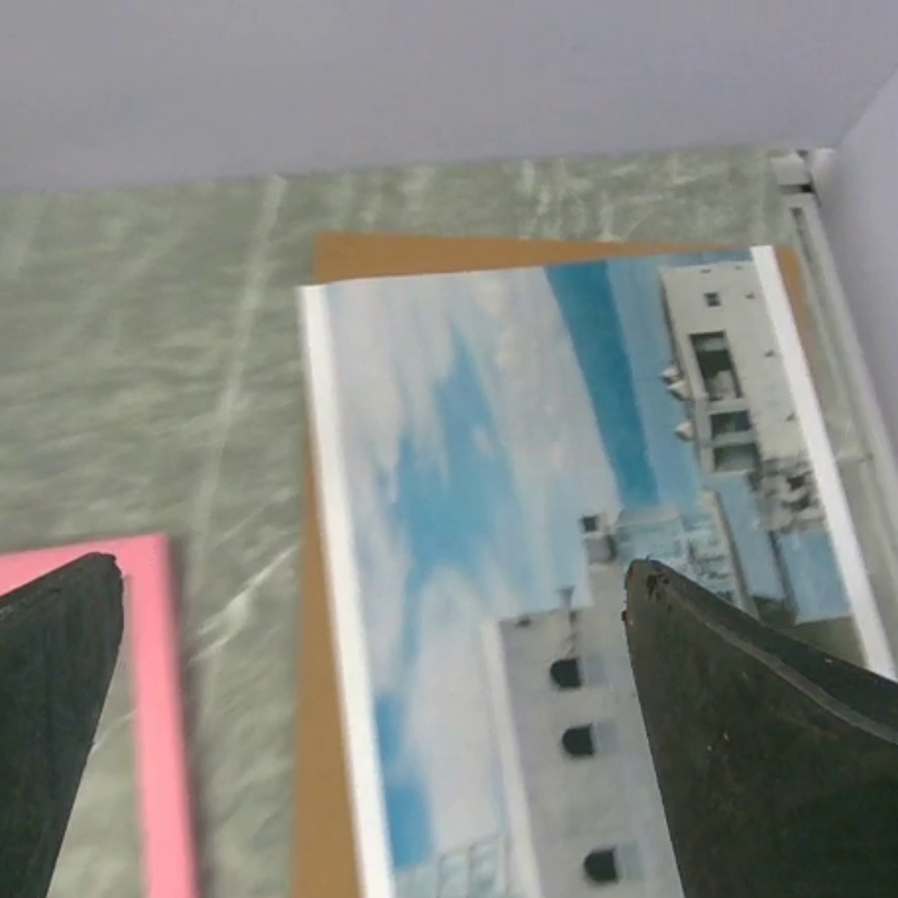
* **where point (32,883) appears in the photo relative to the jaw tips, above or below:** below
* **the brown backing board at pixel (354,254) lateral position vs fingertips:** left: 0.025 m
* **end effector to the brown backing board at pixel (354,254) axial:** 0.358 m
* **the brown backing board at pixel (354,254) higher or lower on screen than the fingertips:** higher
